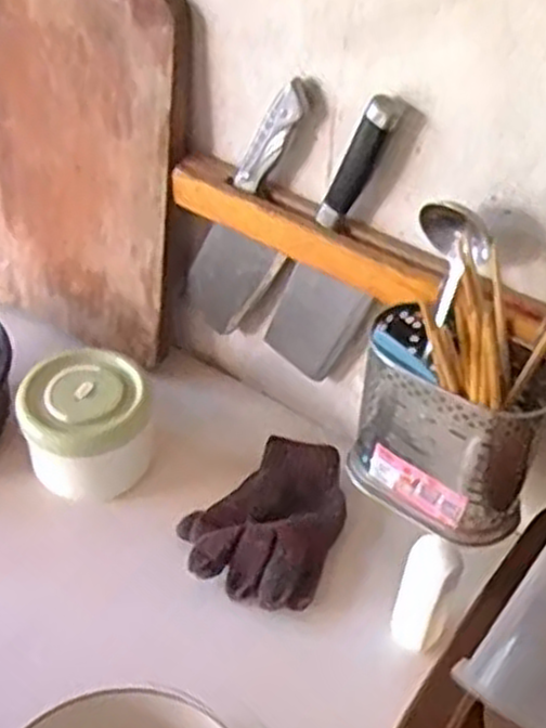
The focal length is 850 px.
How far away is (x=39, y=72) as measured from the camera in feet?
2.812

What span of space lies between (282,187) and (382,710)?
461 mm

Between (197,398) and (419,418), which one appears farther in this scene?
(197,398)

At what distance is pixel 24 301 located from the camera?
1.028 meters

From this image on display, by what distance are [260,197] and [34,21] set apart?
0.914 ft

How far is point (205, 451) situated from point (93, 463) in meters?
0.131

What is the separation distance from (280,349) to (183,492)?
0.179m

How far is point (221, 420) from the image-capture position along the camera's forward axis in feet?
3.148

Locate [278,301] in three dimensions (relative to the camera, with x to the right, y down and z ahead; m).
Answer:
(0.005, -0.061, 0.854)

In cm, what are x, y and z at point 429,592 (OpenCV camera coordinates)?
(12.3, 18.1, 66.1)

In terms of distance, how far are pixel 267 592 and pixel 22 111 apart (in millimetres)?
554

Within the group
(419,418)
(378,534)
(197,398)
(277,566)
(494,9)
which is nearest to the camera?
(494,9)

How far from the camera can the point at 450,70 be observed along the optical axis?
2.138 ft

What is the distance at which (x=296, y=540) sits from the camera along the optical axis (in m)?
0.771

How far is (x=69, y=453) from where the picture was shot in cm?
78.3

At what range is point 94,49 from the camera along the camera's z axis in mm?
803

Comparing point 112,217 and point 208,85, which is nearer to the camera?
point 208,85

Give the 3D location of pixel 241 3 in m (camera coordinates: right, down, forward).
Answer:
(-0.027, -0.299, 0.728)

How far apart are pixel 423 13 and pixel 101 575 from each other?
1.816ft

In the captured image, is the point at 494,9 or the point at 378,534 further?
the point at 378,534

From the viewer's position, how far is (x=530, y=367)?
0.667 m

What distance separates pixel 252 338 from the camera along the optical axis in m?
0.927

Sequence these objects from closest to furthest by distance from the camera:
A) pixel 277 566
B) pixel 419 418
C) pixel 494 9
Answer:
pixel 494 9, pixel 419 418, pixel 277 566
